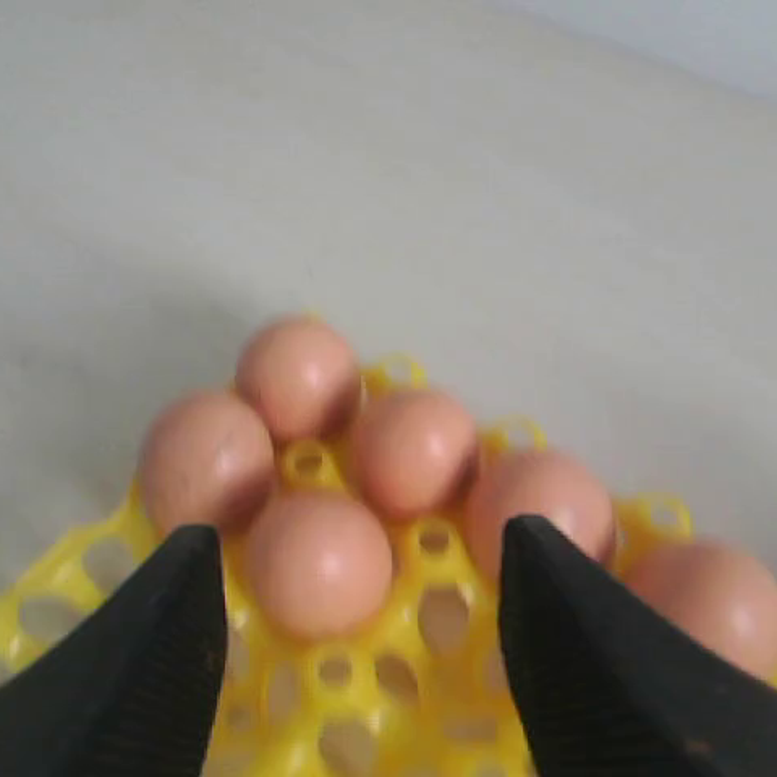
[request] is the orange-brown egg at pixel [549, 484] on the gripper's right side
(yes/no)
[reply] Yes
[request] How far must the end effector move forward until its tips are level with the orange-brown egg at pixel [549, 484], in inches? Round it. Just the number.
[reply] 4
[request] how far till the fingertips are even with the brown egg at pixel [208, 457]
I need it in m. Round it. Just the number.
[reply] 0.10
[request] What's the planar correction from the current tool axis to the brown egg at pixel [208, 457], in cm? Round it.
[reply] 4 to the left and 3 down
